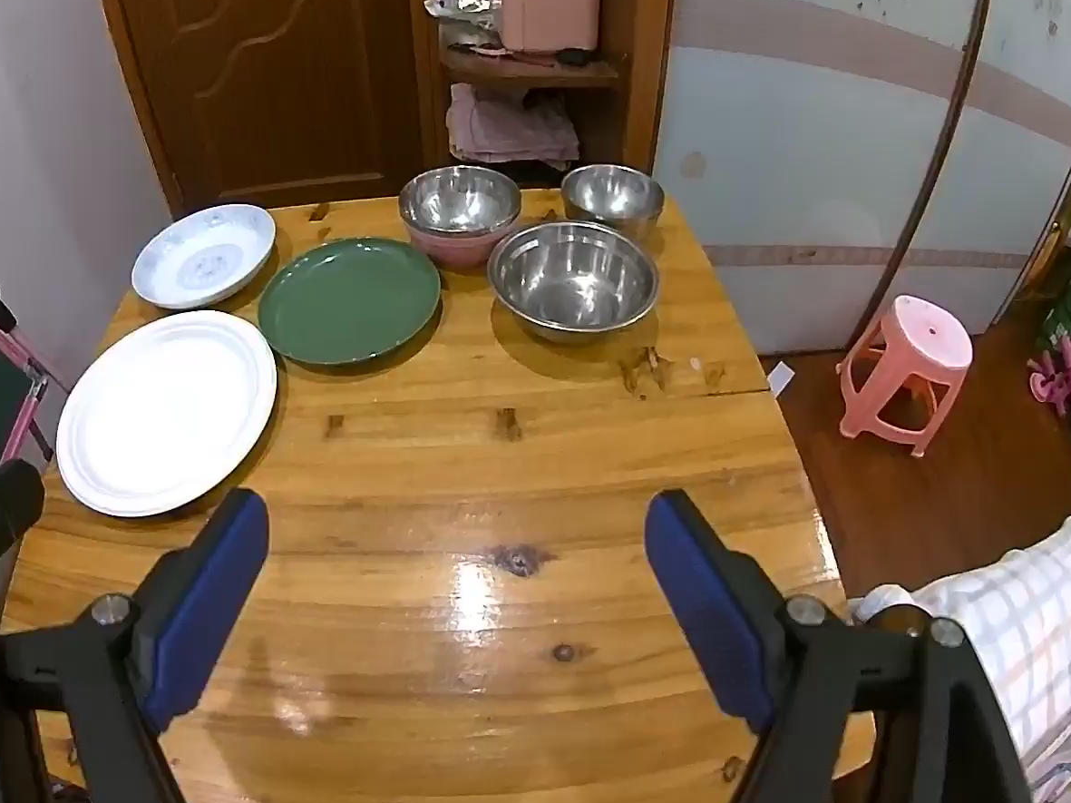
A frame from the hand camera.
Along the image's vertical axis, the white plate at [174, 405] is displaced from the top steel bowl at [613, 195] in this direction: down.
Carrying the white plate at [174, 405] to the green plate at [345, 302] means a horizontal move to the right in the frame.
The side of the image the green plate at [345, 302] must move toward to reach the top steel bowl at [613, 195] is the right.
